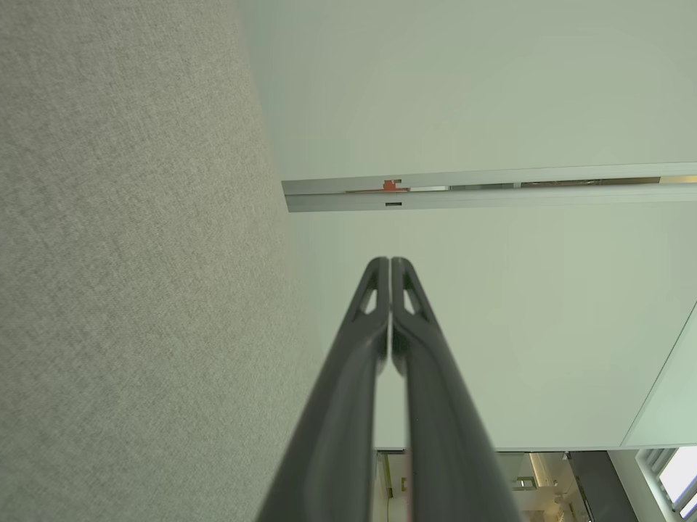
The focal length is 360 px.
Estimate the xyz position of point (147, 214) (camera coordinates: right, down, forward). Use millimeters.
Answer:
(-112, -26, 205)

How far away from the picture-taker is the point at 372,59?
595 mm

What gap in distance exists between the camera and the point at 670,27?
488 millimetres

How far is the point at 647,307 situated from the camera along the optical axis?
812 mm

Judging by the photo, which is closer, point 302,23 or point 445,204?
point 302,23

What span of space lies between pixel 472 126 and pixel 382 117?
168mm

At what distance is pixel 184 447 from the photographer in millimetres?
231

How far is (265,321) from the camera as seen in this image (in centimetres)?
35.2

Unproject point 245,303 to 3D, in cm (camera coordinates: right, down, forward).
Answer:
(-8.7, 3.5, 31.1)

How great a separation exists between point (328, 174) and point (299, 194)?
8.3cm

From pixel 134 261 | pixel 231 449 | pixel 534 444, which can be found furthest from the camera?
pixel 534 444

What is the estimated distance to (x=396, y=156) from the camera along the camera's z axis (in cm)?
68.6

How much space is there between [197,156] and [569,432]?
1388 millimetres

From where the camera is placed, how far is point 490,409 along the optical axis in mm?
1107

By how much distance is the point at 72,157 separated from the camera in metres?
0.160

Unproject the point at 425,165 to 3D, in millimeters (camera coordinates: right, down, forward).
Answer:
(155, -193, 689)

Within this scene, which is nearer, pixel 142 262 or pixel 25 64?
pixel 25 64

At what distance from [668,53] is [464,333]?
72.2 centimetres

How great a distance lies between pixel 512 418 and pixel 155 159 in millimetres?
1260

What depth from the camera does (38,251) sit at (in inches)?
5.81

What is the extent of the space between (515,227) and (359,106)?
0.417 metres

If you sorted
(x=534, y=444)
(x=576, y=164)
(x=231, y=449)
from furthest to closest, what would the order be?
(x=534, y=444) → (x=576, y=164) → (x=231, y=449)

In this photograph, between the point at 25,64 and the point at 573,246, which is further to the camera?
the point at 573,246
